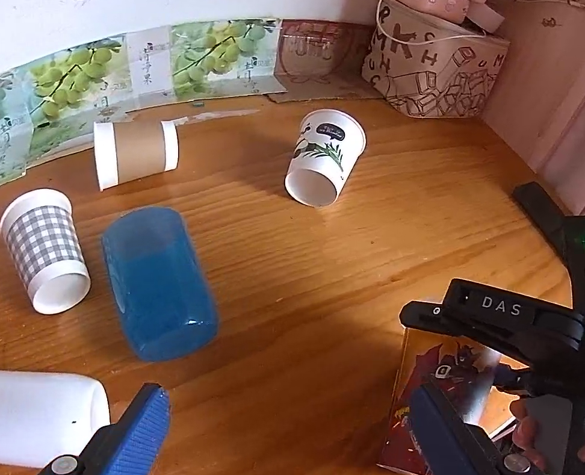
the fabric basket seen at [430, 63] vs the checked cup seen at [45, 250] depth delta: 23 centimetres
camera-to-brown-sleeved cup seen at [135, 153] distance: 33 centimetres
less depth (the leaf-print cup seen at [325, 156] vs the white cup seen at [36, 418]): the white cup
the black remote seen at [547, 217] depth estimate: 43 centimetres
closer to camera (pixel [100, 76] vs the blue tumbler seen at [159, 283]): the blue tumbler seen at [159, 283]
pixel [573, 300] camera depth: 15 centimetres
the wooden table seen at [316, 262] depth from viewpoint: 33 centimetres
